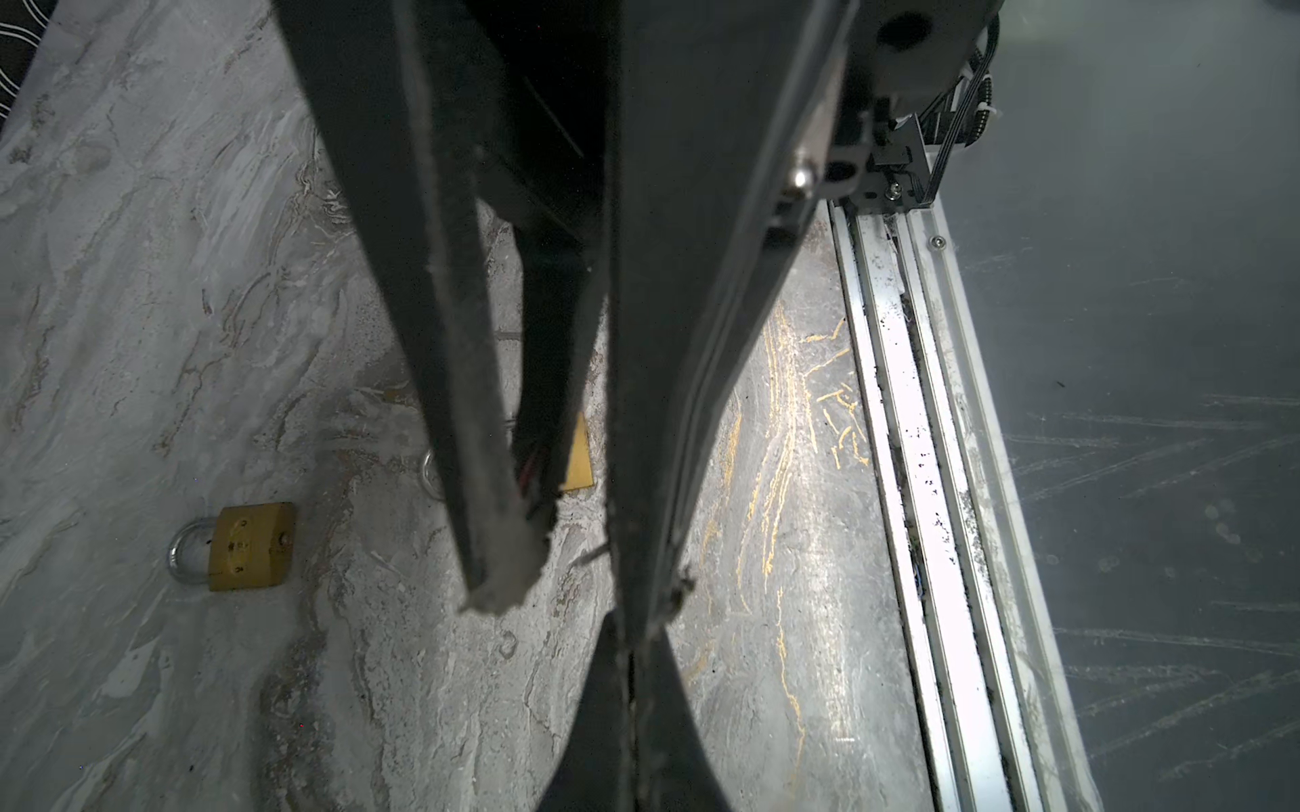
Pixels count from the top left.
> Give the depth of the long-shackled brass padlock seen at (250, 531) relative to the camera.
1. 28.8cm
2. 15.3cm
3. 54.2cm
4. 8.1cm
1. 28.8cm
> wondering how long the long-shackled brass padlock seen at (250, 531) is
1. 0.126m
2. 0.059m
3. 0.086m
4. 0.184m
3. 0.086m
